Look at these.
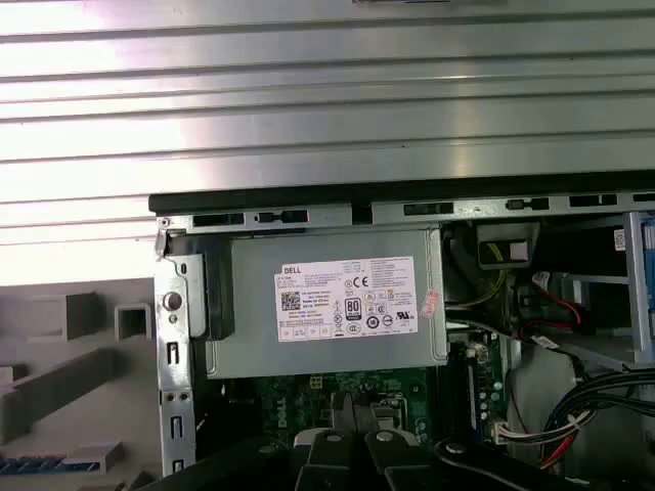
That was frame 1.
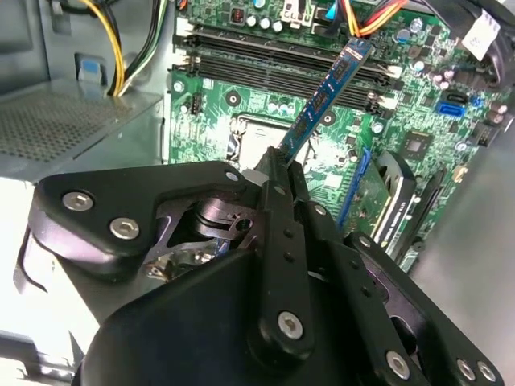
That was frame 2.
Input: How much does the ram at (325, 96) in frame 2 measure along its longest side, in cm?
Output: I'd say 6.4 cm.
